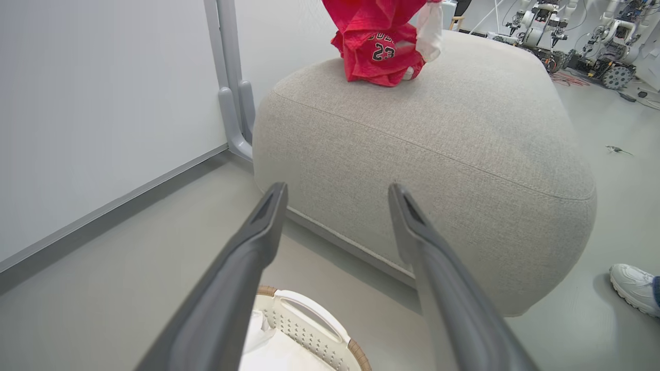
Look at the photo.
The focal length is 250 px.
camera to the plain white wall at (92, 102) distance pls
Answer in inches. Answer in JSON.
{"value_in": 18.0}
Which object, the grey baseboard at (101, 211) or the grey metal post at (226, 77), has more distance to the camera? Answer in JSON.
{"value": "grey metal post"}
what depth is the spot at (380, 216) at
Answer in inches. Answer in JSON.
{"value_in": 16.3}
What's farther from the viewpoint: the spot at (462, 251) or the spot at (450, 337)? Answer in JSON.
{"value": "spot at (462, 251)"}
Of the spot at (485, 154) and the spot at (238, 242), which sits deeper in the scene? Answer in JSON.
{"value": "spot at (485, 154)"}
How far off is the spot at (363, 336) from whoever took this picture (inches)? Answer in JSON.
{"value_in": 18.8}
